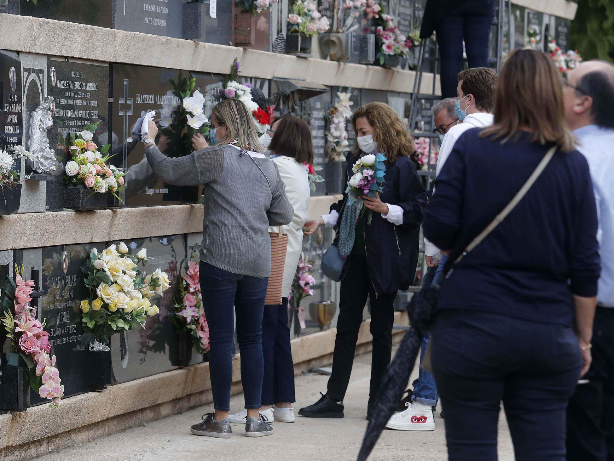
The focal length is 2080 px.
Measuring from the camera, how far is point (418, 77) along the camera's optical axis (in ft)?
59.7

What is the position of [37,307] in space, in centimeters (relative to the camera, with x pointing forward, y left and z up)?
(988, 128, -36)

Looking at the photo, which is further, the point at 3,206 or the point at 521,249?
the point at 3,206

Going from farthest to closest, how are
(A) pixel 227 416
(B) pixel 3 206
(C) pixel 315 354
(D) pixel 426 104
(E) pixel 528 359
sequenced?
(D) pixel 426 104 → (C) pixel 315 354 → (A) pixel 227 416 → (B) pixel 3 206 → (E) pixel 528 359

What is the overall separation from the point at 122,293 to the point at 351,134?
6.33 meters

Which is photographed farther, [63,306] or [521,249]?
[63,306]

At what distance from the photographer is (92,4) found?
1046 centimetres

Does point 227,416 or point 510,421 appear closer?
point 510,421

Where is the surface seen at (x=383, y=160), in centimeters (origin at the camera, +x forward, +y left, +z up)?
(1154, -42, 38)

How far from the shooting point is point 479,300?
19.3ft

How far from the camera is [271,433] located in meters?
11.2

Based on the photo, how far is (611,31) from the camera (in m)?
28.0

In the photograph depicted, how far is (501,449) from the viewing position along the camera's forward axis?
1061 cm

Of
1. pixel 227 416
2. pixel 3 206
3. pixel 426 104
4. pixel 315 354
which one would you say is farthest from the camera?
pixel 426 104

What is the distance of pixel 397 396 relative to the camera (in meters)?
6.55

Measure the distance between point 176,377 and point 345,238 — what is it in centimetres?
126

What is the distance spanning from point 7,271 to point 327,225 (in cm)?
327

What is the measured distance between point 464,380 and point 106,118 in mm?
5140

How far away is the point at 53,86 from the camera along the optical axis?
9.93 metres

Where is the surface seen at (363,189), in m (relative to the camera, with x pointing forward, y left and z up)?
(11.47, -0.31, 0.23)

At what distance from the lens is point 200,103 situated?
38.8 feet

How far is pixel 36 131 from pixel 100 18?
114 cm

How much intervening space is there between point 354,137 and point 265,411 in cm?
383
